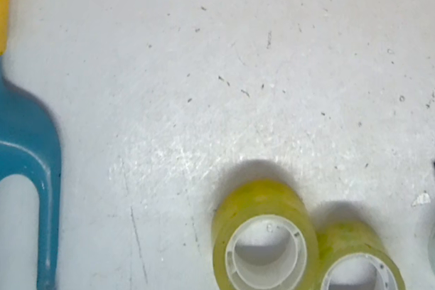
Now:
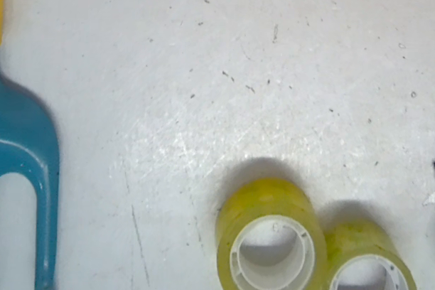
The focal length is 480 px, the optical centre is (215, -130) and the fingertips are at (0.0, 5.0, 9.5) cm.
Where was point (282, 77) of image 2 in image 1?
[276, 81]
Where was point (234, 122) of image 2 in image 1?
[230, 125]
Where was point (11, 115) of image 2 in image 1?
[15, 118]
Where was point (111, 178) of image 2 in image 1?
[111, 180]
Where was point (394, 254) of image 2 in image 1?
[384, 253]
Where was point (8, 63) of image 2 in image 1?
[13, 68]
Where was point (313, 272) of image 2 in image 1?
[305, 271]
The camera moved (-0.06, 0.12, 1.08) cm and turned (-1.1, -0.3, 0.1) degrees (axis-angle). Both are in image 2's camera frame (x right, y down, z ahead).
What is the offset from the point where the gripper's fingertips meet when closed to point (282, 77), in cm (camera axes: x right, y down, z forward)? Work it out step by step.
Match in image 1: (276, 81)
Lens distortion: small
Corrected for the turn = (276, 81) rotated by (1.1, 0.3, -0.1) degrees = (278, 70)
Parallax in y = 70 - 77 = -7 px, too small to triangulate
Depth by eye: about 22.5 cm
Right of the camera: about 3.2 cm
Down from the camera: about 9.1 cm
From the fingertips = (right, down, depth) - fingertips = (3.2, 9.1, 22.5) - (0.0, 5.0, 9.5) = (3.2, 4.1, 13.0) cm
Is that point where the fingertips would close? no
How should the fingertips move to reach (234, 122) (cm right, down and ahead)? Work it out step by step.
Match in image 1: (230, 125)
Lens distortion: small
Corrected for the turn = (230, 125) rotated by (1.1, 0.3, -0.1) degrees = (233, 113)
Parallax in y = 113 - 122 = -9 px, too small to triangulate
Depth by eye: about 22.3 cm
Right of the camera: about 0.9 cm
Down from the camera: about 11.0 cm
From the fingertips = (right, down, depth) - fingertips = (0.9, 11.0, 22.3) - (0.0, 5.0, 9.5) = (0.9, 6.0, 12.8) cm
Is that point where the fingertips would close? no
